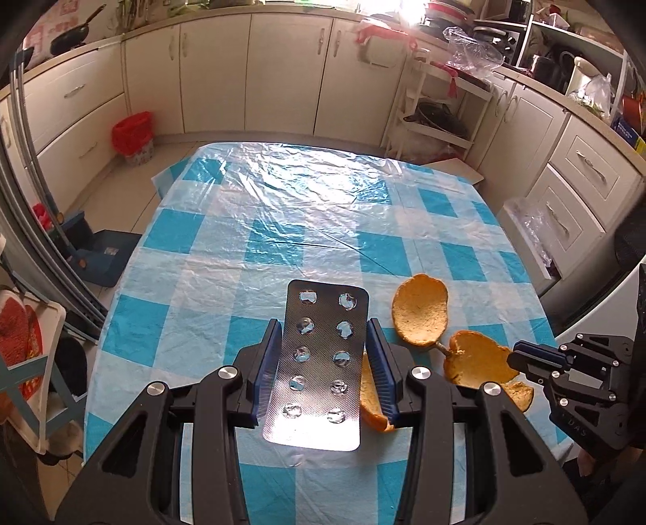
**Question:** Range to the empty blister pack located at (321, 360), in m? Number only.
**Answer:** 0.113

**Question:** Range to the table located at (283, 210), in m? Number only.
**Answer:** 0.274

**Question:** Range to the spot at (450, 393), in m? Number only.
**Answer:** 0.064

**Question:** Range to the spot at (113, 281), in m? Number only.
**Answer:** 0.594

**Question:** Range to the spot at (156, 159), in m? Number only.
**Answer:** 1.048

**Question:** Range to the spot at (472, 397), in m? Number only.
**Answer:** 0.066

